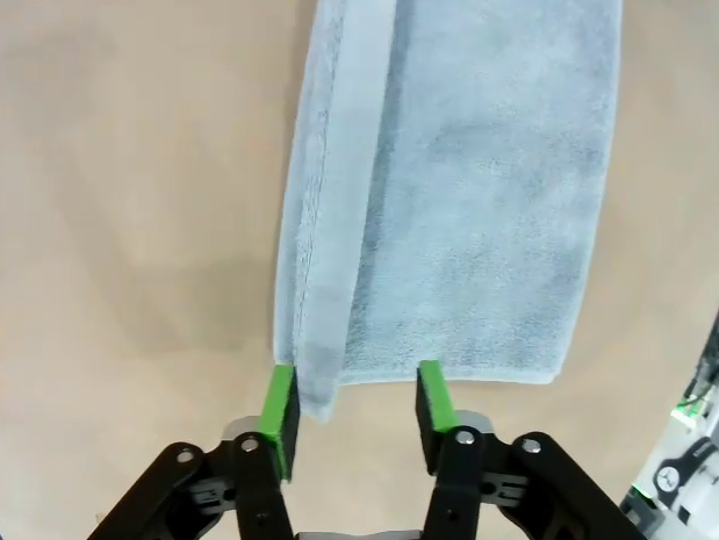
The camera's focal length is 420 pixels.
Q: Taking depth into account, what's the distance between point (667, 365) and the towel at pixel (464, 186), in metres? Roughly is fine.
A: About 0.28 metres, straight-line.
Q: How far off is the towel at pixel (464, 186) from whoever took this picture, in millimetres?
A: Estimated at 190 millimetres.
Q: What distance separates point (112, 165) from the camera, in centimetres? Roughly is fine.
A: It's 14 centimetres away.
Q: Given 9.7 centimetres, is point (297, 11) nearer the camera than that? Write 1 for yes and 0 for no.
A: 0
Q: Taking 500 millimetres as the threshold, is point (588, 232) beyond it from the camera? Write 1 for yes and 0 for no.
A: 0
